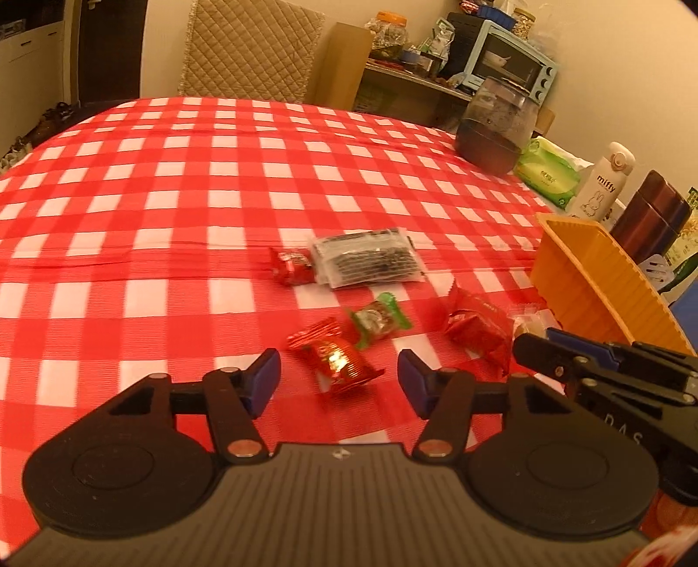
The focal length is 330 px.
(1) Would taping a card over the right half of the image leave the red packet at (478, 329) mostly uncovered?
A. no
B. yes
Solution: A. no
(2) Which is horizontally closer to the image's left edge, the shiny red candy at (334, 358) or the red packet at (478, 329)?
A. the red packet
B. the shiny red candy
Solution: B. the shiny red candy
